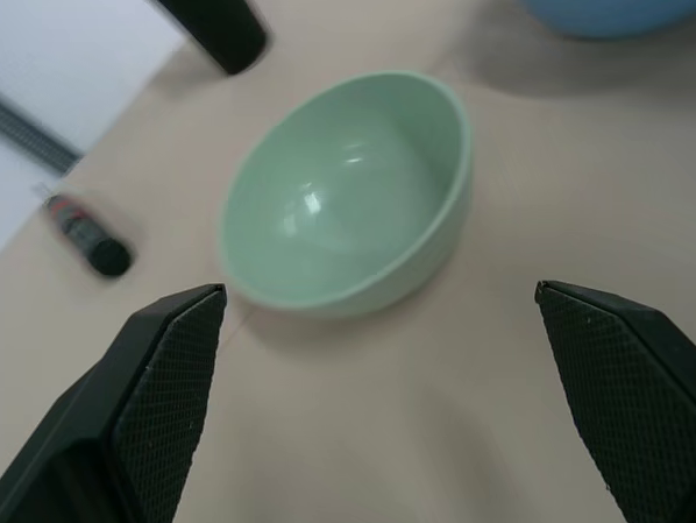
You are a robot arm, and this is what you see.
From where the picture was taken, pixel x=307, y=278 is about 25 centimeters away.
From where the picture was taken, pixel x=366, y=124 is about 26 centimeters away.
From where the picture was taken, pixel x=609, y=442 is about 8 centimeters away.
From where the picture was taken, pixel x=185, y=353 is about 8 centimeters away.
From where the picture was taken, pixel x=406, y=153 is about 25 centimeters away.
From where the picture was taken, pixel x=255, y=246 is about 24 centimeters away.
